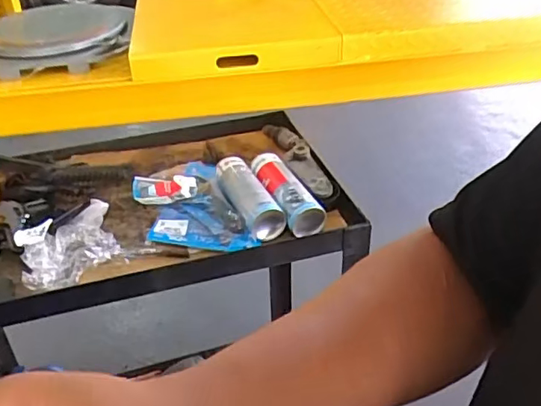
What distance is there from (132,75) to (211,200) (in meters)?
0.373

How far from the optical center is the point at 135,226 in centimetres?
100.0

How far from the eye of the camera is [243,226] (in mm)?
932

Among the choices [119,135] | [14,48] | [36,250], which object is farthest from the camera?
[119,135]

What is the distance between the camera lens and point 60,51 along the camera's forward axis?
3.617 feet

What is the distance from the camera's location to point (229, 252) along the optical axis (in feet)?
2.998

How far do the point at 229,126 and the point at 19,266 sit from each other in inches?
23.13

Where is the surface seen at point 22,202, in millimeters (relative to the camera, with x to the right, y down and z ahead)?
(-465, -1, 1019)

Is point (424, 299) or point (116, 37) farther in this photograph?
point (116, 37)

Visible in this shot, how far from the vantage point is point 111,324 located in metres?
1.595

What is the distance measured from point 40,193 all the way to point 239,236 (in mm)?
404

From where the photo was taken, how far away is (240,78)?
45.65 inches

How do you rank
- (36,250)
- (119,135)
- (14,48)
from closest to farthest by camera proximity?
(36,250), (14,48), (119,135)

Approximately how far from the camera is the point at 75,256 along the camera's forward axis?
33.33 inches

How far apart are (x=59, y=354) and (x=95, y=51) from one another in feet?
2.914

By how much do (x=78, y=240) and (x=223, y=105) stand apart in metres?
0.512

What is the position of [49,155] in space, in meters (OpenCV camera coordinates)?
(-0.443, -0.096, 1.094)

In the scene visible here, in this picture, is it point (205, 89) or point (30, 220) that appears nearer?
point (30, 220)

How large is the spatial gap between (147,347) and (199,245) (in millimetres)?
868

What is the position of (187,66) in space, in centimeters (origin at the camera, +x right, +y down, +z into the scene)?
(-16.9, -27.7, 111.2)

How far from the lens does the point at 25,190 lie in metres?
1.019

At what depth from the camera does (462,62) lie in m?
1.218
